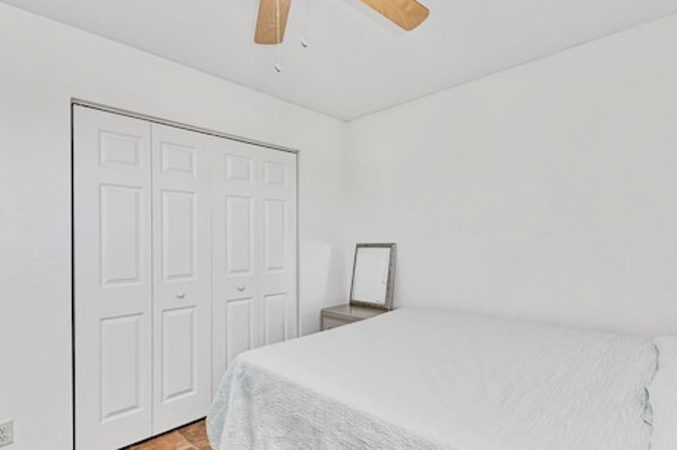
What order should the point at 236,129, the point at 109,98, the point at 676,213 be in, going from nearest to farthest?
the point at 676,213 → the point at 109,98 → the point at 236,129

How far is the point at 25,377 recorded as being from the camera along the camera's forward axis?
1.96m

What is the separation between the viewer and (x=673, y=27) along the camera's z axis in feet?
5.93

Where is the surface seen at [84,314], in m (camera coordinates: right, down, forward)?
(-1.39, 0.50, 2.15)

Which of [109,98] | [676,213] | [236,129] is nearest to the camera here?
[676,213]

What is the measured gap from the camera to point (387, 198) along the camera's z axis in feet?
10.5

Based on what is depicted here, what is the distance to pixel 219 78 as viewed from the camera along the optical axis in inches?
108

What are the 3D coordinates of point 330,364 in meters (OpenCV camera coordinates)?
(-0.03, 0.62, 1.62)

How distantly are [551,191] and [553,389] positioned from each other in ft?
4.47

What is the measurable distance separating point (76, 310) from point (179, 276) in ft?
1.83

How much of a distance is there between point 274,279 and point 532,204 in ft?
6.59

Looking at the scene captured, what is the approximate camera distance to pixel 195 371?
2.56 m

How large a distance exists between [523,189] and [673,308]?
3.37 feet

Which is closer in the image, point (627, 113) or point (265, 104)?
point (627, 113)

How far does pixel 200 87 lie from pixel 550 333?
2723 mm

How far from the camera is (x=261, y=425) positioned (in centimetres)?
154

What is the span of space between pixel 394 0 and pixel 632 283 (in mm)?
1914

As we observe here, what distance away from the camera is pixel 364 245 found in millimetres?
3365

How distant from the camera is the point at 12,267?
195 centimetres

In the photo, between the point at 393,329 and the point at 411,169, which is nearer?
the point at 393,329

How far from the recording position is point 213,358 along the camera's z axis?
2.66 metres

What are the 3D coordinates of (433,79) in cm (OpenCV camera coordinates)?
(71, -106, 267)

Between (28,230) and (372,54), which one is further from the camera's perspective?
(372,54)
